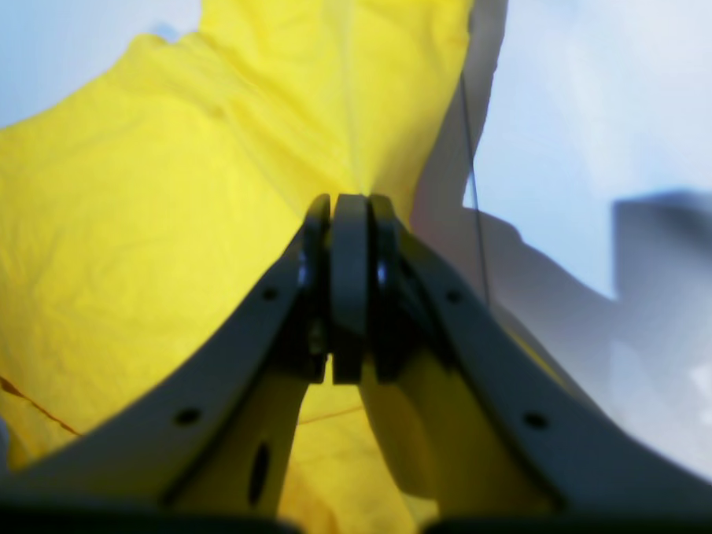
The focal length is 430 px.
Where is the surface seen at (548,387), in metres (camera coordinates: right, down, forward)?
(0.028, 0.018, 0.063)

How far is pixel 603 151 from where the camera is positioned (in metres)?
0.128

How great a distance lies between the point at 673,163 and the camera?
0.120 m

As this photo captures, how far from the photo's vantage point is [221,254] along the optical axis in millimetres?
230

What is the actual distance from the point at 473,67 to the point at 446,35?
0.050ft

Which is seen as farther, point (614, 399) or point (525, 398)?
point (614, 399)

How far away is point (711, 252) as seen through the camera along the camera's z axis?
11.9 cm

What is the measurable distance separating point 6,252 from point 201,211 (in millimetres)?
261

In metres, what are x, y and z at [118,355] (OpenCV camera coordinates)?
(-0.169, 0.063, 0.307)

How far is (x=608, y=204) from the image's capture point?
130mm

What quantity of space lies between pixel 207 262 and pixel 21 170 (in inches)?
8.05

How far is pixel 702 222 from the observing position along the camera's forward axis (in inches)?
4.69

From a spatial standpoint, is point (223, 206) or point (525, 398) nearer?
point (525, 398)

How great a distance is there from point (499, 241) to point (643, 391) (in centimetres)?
6.5

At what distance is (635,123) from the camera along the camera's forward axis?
123 mm

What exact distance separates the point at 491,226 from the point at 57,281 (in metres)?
0.332

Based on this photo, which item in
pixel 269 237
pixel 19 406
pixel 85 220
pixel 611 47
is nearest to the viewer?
pixel 611 47

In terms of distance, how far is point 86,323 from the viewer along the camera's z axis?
0.321m

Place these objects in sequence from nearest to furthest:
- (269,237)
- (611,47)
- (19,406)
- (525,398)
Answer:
(525,398) → (611,47) → (269,237) → (19,406)

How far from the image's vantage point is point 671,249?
0.125 m

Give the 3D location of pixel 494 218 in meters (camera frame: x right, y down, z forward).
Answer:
(0.048, -0.017, 0.149)

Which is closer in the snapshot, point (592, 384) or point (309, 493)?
point (592, 384)

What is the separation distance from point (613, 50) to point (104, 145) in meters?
0.267
